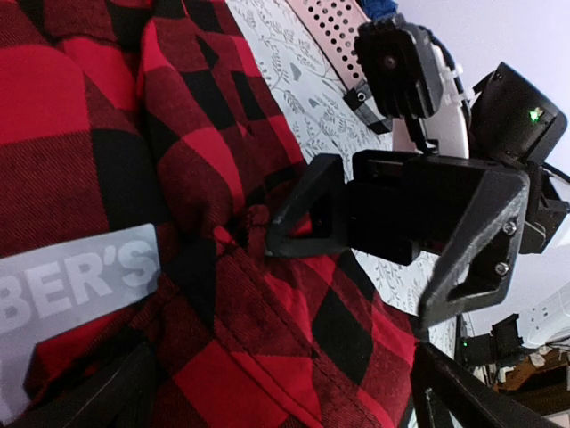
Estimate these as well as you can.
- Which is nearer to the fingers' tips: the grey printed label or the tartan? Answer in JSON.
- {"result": "grey printed label"}
